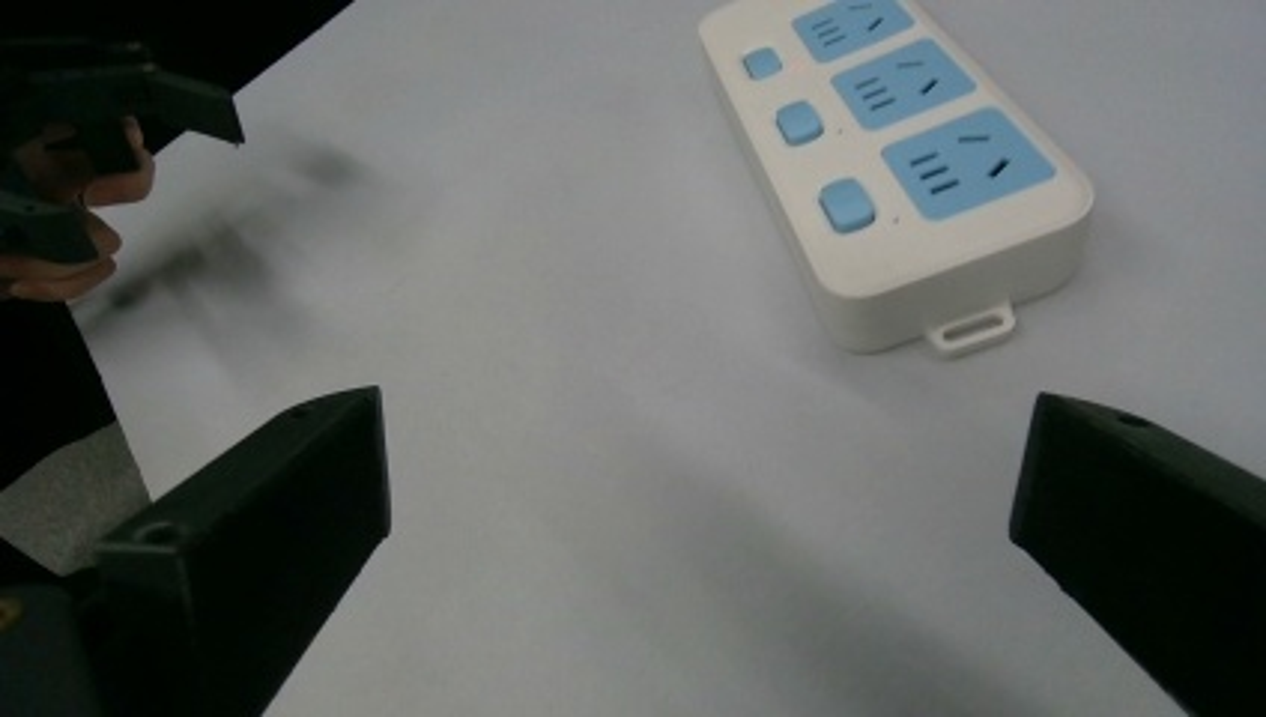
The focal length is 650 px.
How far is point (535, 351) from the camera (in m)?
0.237
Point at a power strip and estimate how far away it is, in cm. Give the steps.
Location: (930, 195)
Opposite edges: (778, 211), (1015, 105)
Size in the image = √((1015 − 778)² + (211 − 105)²) = 260 px
True size ≈ 7.2 cm
Distance = focal length × true size ÷ size in the image = 650 × 7.2 ÷ 260 = 18.0 cm
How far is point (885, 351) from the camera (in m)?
0.186
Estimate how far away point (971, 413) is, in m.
0.168
